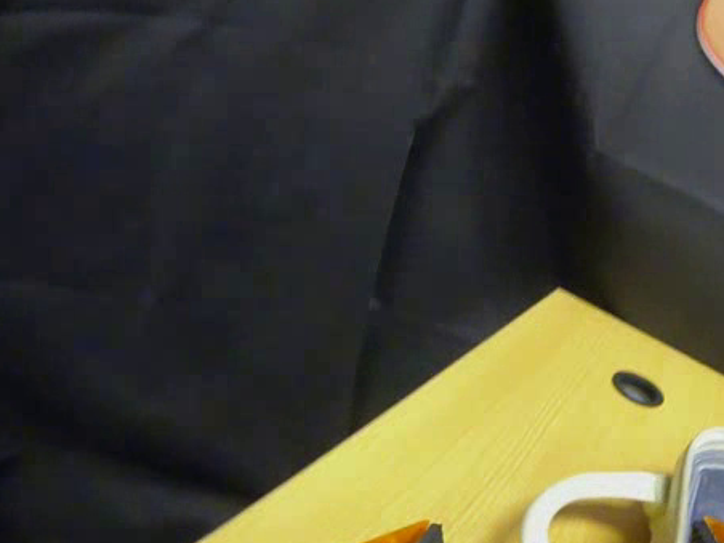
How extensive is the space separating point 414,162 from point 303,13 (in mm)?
241

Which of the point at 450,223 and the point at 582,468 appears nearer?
the point at 582,468

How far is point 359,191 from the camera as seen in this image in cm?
58.3

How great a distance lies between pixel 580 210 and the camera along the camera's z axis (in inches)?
20.07

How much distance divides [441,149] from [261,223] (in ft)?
0.73

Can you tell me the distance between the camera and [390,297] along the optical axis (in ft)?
2.13

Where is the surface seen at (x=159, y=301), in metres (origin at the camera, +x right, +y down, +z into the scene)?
(-0.241, 0.032, 0.557)

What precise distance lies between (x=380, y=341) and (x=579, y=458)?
40.7 cm

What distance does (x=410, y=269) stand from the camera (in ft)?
2.06

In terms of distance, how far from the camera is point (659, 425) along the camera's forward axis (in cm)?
33.0

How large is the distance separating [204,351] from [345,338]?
18.3 cm

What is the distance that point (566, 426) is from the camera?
0.31 meters

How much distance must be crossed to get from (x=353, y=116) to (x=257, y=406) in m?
0.41

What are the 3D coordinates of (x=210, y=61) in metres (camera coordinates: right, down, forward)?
(-0.180, -0.236, 0.473)

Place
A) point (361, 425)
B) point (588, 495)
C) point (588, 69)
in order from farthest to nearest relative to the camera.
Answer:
point (361, 425), point (588, 69), point (588, 495)

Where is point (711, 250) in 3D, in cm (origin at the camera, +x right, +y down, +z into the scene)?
(34.8, -3.1, 42.3)

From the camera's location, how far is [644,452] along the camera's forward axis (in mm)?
294

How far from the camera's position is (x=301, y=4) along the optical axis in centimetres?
47.4

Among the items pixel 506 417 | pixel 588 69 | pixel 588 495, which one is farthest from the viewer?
pixel 588 69

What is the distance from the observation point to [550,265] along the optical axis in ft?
1.82

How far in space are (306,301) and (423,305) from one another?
0.484 feet

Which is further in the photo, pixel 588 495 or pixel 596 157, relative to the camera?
pixel 596 157

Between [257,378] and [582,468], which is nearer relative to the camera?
[582,468]
